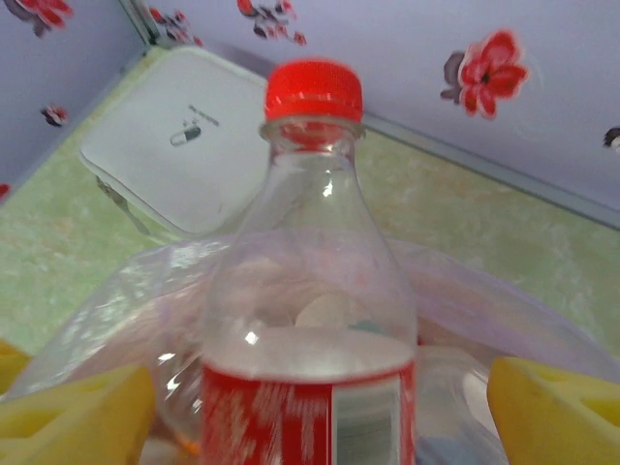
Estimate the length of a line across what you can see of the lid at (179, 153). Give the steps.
Real size ≈ 22.4 cm
Edge pixels: (138, 207), (244, 70)
Size in the image = √((244 - 138)² + (207 - 70)²) = 173 px
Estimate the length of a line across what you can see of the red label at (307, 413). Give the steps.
Real size ≈ 5.3 cm
Edge pixels: (203, 413), (414, 413)
Size in the image = 414 - 203 = 211 px
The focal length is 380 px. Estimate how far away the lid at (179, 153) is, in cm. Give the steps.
Distance from the camera = focal length × real size / size in the image = 380 × 22.4 / 173 = 49.2 cm
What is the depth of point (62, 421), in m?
0.07
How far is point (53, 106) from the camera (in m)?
0.64
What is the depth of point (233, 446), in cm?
8.4
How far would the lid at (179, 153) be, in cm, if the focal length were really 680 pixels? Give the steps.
Distance from the camera = focal length × real size / size in the image = 680 × 22.4 / 173 = 88.0 cm
